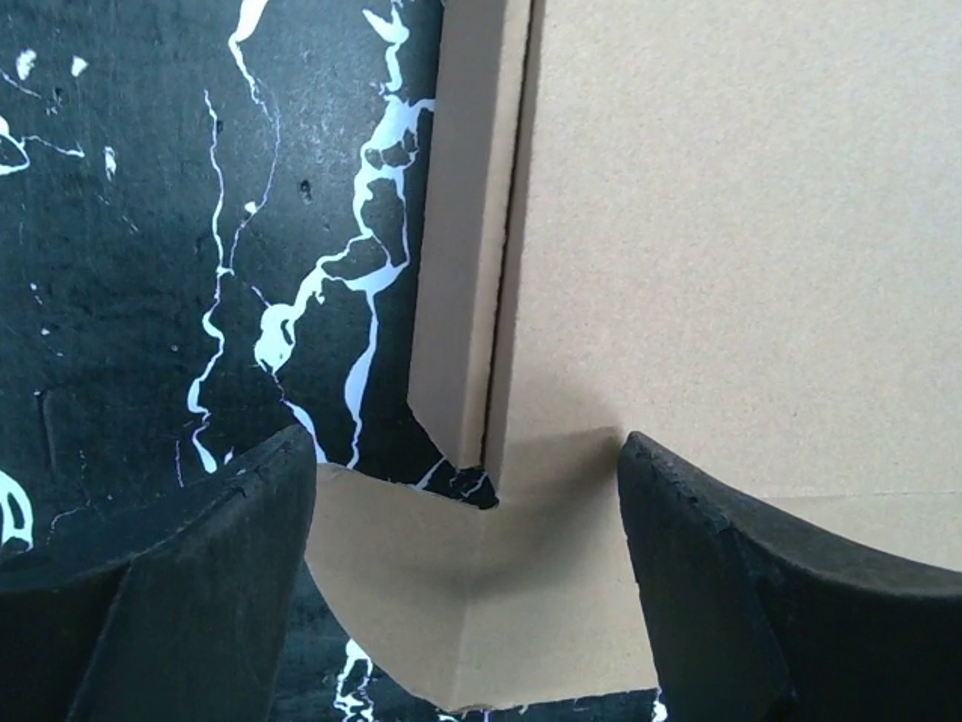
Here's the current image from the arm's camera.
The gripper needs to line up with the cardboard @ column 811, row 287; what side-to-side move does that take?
Right by 3.6 inches

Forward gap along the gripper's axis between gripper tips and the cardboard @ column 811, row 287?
Approx. 1.7 inches

